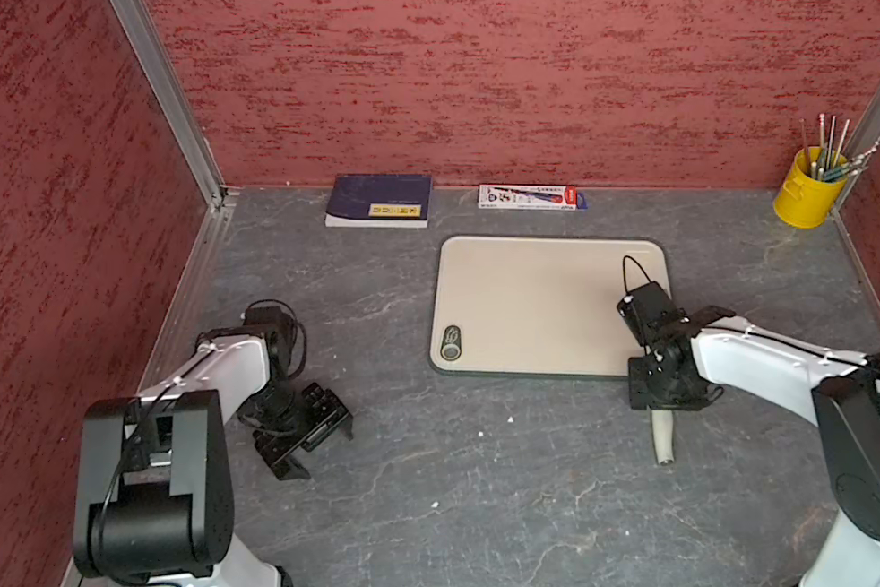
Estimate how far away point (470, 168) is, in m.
1.238
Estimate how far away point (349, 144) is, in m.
1.193
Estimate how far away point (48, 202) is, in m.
0.812
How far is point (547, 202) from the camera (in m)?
1.205
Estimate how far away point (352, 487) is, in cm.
87.9
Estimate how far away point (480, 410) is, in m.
0.952
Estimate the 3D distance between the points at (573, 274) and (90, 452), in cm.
76.7
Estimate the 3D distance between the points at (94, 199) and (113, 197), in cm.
4.1
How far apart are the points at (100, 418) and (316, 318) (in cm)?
57.7
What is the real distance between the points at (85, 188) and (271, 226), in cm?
33.7
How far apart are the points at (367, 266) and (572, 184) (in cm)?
42.5
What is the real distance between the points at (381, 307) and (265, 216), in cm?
31.0
